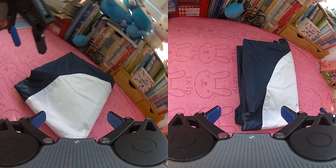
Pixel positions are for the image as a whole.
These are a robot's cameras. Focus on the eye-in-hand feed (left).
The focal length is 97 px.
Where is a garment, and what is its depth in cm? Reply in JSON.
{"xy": [67, 93], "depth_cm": 24.9}
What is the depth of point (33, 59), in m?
0.325
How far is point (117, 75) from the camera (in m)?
0.504
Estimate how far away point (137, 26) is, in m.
0.354
